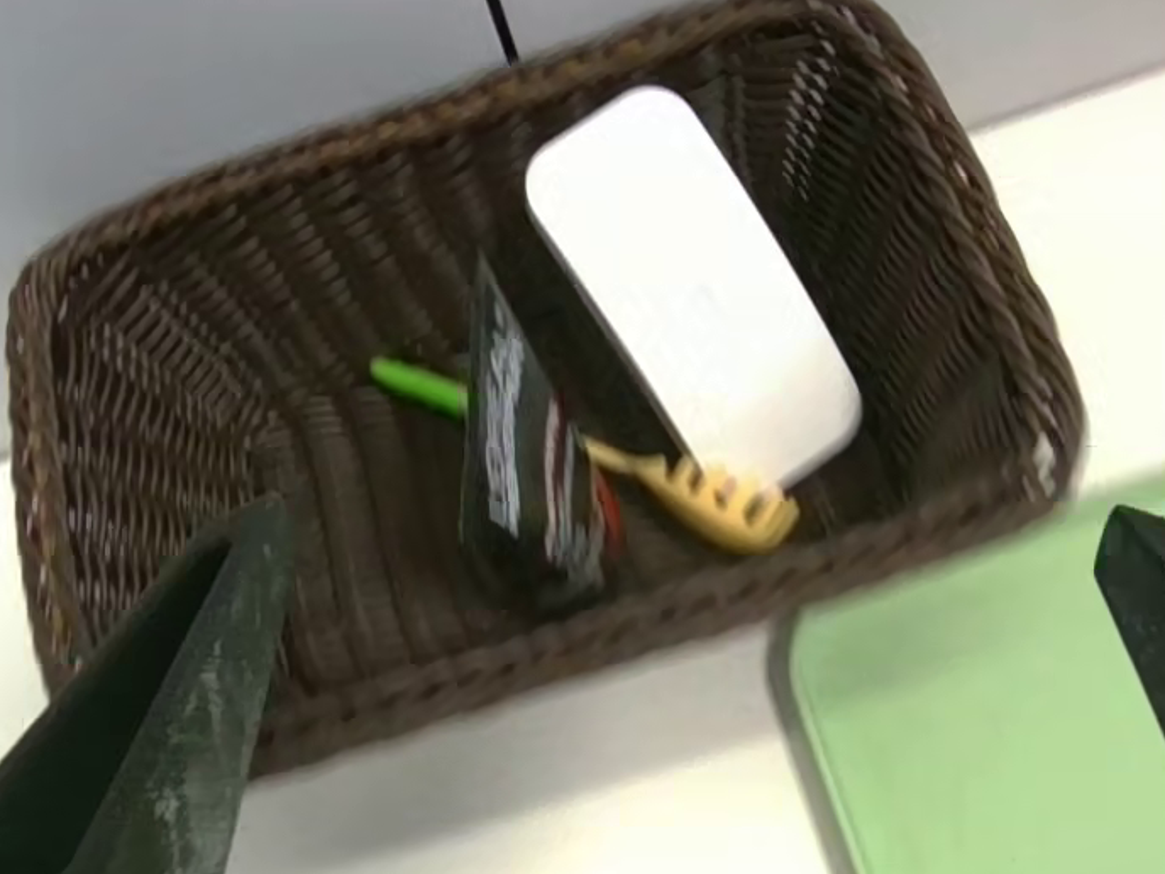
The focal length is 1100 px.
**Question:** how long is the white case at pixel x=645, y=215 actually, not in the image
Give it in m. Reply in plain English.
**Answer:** The physical length of the white case at pixel x=645, y=215 comes to roughly 0.137m.

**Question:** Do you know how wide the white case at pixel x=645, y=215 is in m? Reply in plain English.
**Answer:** A gripper closing on the white case at pixel x=645, y=215 needs an opening of about 0.061m.

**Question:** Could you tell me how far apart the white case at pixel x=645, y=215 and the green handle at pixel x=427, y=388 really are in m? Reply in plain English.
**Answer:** The actual distance between the white case at pixel x=645, y=215 and the green handle at pixel x=427, y=388 is close to 0.115m.

